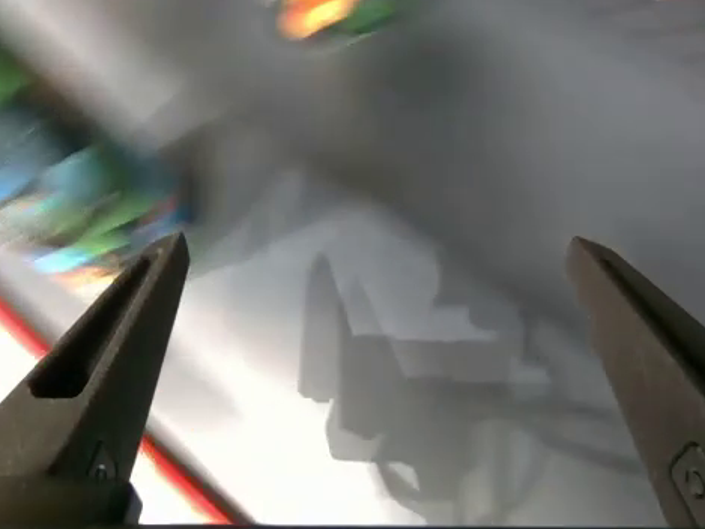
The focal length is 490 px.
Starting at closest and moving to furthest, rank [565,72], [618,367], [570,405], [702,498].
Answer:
[702,498], [618,367], [570,405], [565,72]

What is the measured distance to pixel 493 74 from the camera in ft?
0.912

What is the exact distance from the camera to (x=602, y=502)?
0.676 feet

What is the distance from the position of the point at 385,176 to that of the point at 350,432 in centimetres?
13.0

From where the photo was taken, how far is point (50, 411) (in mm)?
70

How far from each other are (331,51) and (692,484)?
274mm

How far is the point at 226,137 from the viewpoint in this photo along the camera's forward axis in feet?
0.914

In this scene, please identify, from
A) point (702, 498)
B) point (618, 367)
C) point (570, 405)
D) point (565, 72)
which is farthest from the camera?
point (565, 72)

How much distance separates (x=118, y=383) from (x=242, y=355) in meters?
0.157

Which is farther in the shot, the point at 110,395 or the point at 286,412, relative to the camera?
the point at 286,412

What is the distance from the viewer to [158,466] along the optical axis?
222 millimetres

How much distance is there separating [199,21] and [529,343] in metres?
0.272

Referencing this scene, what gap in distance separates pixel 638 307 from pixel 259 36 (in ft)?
0.905

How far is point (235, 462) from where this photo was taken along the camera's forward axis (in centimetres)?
22.1

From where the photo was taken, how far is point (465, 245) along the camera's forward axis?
0.812ft

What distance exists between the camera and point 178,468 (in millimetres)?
222

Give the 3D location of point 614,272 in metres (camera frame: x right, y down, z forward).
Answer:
(0.055, 0.002, 0.104)

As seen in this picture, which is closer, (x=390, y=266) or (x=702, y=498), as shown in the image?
(x=702, y=498)

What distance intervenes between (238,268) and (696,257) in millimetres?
224

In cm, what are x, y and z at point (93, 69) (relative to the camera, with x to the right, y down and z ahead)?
(-15.9, -12.0, 30.1)

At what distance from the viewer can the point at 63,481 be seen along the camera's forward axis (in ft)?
0.202

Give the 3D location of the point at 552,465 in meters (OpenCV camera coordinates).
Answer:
(0.086, 0.086, 0.212)

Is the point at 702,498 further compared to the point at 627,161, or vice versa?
the point at 627,161
